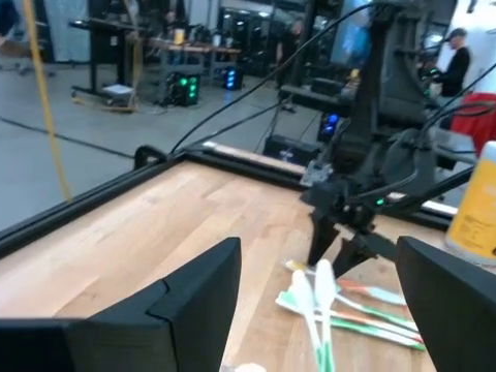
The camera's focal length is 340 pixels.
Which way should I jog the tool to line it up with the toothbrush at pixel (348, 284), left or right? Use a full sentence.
Horizontally, the toothbrush at pixel (348, 284) is offset from the gripper to the right.

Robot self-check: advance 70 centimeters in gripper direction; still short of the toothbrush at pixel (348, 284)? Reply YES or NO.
NO

